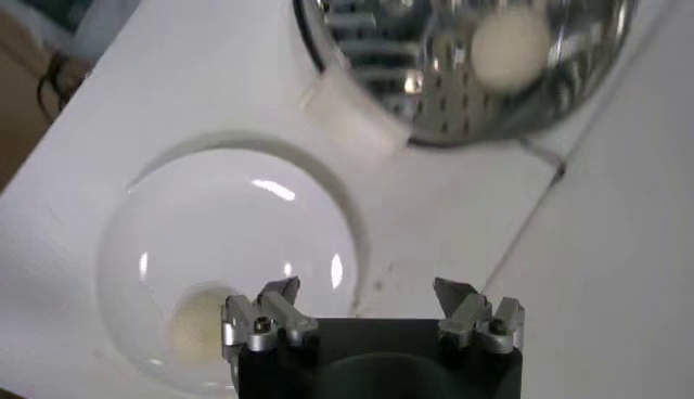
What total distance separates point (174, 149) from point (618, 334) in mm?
771

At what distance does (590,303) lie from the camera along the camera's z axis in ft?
1.954

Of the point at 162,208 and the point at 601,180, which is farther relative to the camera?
the point at 601,180

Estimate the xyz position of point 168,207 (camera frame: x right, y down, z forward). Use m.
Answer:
(-0.220, 0.008, 0.426)

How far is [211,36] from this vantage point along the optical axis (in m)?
0.429

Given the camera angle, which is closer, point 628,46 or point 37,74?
point 628,46

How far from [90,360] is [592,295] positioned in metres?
0.750

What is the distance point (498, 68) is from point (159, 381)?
52.2 cm

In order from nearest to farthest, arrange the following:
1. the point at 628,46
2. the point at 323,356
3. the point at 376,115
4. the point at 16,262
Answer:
the point at 323,356, the point at 376,115, the point at 16,262, the point at 628,46

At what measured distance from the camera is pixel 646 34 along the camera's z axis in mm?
564

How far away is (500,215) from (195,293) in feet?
1.469

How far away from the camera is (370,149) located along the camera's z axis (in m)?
0.287

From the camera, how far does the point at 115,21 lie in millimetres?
814

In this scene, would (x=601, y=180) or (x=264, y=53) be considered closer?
(x=264, y=53)

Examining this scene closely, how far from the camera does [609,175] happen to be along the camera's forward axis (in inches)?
22.44

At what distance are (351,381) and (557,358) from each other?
2.035ft

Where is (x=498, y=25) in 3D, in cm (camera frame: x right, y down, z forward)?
(13.4, -15.9, 32.0)

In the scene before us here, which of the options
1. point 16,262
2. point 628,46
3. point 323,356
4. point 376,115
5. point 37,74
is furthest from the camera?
point 37,74

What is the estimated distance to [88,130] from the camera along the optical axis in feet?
1.347

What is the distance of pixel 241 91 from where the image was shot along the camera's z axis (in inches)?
17.43

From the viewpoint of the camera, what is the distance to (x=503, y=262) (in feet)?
1.816

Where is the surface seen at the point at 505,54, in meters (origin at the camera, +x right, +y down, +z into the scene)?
(0.140, -0.132, 0.318)

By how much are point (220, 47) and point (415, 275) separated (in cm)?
40.3
